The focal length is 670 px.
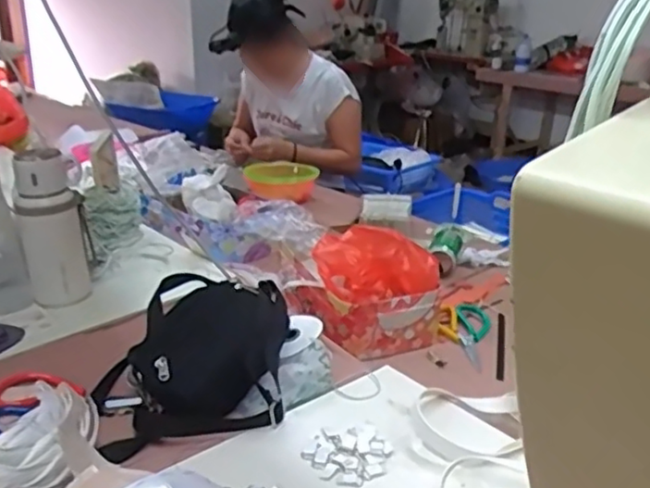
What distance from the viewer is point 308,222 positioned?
4.205 ft

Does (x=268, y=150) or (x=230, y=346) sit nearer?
(x=230, y=346)

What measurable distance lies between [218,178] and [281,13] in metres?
0.727

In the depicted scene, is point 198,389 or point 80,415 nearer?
point 80,415

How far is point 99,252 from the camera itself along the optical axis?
1.142m

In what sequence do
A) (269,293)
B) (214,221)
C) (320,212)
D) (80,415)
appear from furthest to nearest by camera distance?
1. (320,212)
2. (214,221)
3. (269,293)
4. (80,415)

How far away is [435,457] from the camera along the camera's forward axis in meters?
0.693

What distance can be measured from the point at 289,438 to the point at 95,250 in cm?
58.1

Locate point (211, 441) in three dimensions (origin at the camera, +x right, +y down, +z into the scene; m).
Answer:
(-0.123, 0.213, 0.724)

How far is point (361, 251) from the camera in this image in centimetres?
103.2

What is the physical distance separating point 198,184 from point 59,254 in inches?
19.26

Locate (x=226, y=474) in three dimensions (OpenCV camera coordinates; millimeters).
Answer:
(-97, 226, 659)

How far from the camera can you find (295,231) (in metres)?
1.214

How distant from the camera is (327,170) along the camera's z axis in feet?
6.506

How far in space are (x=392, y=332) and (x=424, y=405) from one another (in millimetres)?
271

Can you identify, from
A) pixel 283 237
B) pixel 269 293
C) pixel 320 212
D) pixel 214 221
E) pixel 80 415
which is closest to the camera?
pixel 80 415

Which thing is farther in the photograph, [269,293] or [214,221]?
[214,221]

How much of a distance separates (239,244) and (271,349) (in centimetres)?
49.7

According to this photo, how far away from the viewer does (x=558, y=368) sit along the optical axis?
6.15 inches

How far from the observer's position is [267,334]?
85.4 cm

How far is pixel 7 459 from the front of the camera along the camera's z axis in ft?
2.106

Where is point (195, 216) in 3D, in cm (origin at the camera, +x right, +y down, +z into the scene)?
(-25.4, -5.4, 131.7)

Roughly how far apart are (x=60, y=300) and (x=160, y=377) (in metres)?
0.296
